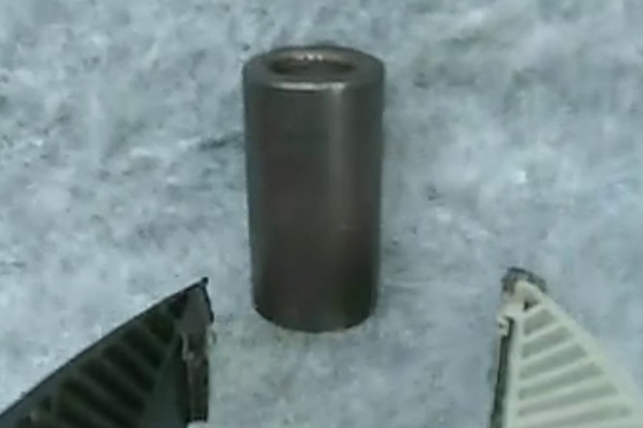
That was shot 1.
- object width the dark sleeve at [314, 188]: 1.7 centimetres.
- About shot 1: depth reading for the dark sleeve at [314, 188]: 10.7 centimetres.
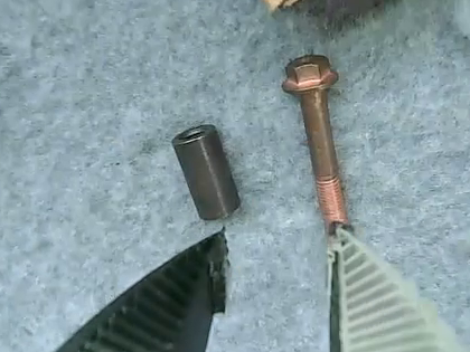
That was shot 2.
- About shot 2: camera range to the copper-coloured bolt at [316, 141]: 18.6 centimetres.
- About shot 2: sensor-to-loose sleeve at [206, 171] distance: 18.8 centimetres.
